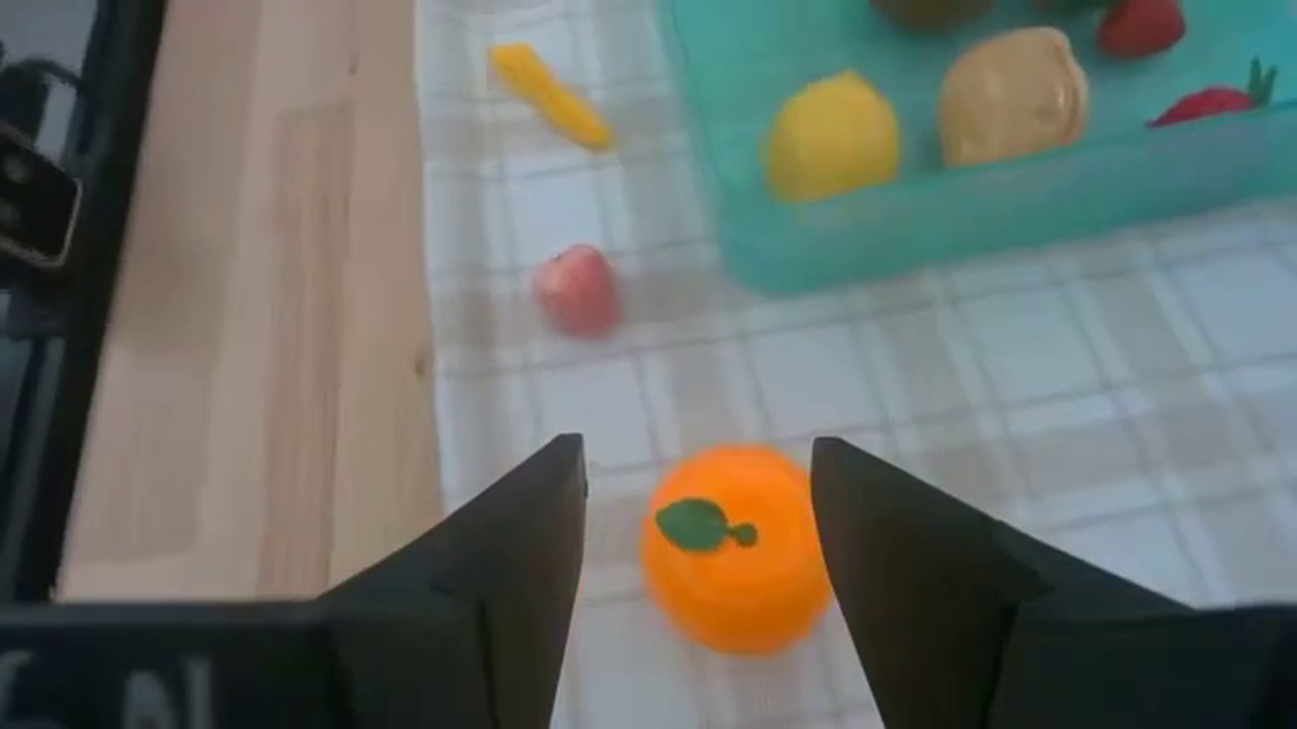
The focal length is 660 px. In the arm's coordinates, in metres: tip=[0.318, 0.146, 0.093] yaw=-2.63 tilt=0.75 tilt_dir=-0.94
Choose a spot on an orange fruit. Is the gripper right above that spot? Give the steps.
Orange fruit: pixel (736, 576)
Where the gripper would land: (713, 522)
Offset right in the image ≈ 0.005 m
Offset up in the image ≈ -0.012 m
Image right, in the arm's axes = (cos(yaw), sin(yaw)) = (cos(-2.63), sin(-2.63)) = (-0.872, -0.490)
Image up, in the arm's axes = (-sin(yaw), cos(yaw)) = (0.490, -0.872)
Move = offset right × image right + offset up × image up = 0.005 × (-0.872, -0.490) + (-0.012) × (0.490, -0.872) = (-0.010, 0.008) m
New position = tip + move = (0.318, 0.146) + (-0.010, 0.008) = (0.308, 0.154) m
Length of the move = √((-0.010)² + 0.008²) = 0.013 m
Lined up (within 0.02 m)? 0.013 < 0.02, so yes
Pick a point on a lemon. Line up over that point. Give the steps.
Lemon: pixel (835, 132)
Where the gripper would land: (713, 522)
Offset right in the image ≈ 0.041 m
Offset up in the image ≈ 0.117 m
Image right, in the arm's axes = (cos(yaw), sin(yaw)) = (cos(-2.63), sin(-2.63)) = (-0.872, -0.490)
Image up, in the arm's axes = (-sin(yaw), cos(yaw)) = (0.490, -0.872)
Move = offset right × image right + offset up × image up = 0.041 × (-0.872, -0.490) + 0.117 × (0.490, -0.872) = (0.022, -0.122) m
New position = tip + move = (0.318, 0.146) + (0.022, -0.122) = (0.340, 0.024) m
Length of the move = √(0.022² + (-0.122)²) = 0.124 m
Lined up to begin with (within 0.02 m)? 0.124 ≥ 0.02, so no
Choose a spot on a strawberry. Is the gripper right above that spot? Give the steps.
Strawberry: pixel (1141, 29)
Where the gripper would land: (713, 522)
Offset right in the image ≈ 0.160 m
Offset up in the image ≈ 0.177 m
Image right, in the arm's axes = (cos(yaw), sin(yaw)) = (cos(-2.63), sin(-2.63)) = (-0.872, -0.490)
Image up, in the arm's axes = (-sin(yaw), cos(yaw)) = (0.490, -0.872)
Move = offset right × image right + offset up × image up = 0.160 × (-0.872, -0.490) + 0.177 × (0.490, -0.872) = (-0.053, -0.233) m
New position = tip + move = (0.318, 0.146) + (-0.053, -0.233) = (0.265, -0.087) m
Length of the move = √((-0.053)² + (-0.233)²) = 0.239 m
Lined up (within 0.02 m)? 0.239 ≥ 0.02, so no
